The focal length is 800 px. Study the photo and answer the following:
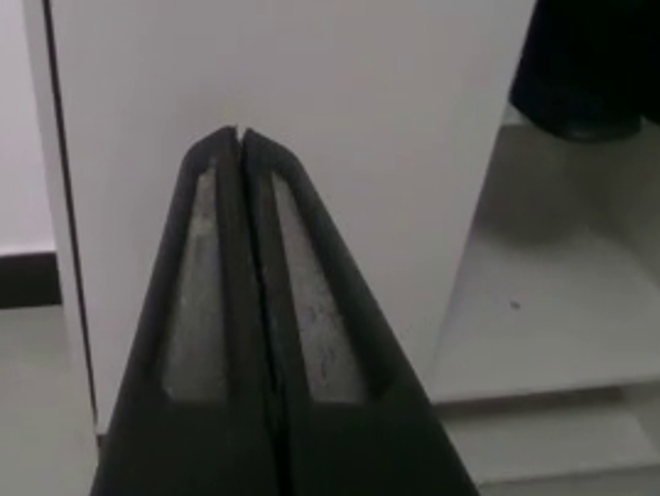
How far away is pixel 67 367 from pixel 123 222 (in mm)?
369

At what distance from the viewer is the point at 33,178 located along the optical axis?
666 mm

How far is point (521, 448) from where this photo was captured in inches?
28.01

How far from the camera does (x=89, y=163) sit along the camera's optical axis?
36.2 cm

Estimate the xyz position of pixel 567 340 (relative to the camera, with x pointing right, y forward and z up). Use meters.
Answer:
(0.173, 0.653, -0.068)

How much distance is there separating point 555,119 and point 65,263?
294 mm

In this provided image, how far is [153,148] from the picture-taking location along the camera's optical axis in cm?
36.9

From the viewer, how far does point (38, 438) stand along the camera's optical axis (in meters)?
0.662

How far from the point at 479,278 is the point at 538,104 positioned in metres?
0.210

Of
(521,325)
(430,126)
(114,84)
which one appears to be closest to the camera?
(114,84)

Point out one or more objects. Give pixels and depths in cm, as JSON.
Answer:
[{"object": "black slippers", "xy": [619, 60], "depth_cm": 55.2}]

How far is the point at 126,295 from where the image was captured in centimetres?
42.8

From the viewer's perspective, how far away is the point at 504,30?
1.281 feet

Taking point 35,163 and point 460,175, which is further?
point 35,163

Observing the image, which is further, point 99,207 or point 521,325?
point 521,325

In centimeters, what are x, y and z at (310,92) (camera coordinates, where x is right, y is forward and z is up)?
(-1.0, 37.8, 7.3)

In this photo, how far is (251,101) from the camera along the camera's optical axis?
0.371 meters

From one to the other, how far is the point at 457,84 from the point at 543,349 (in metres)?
0.300
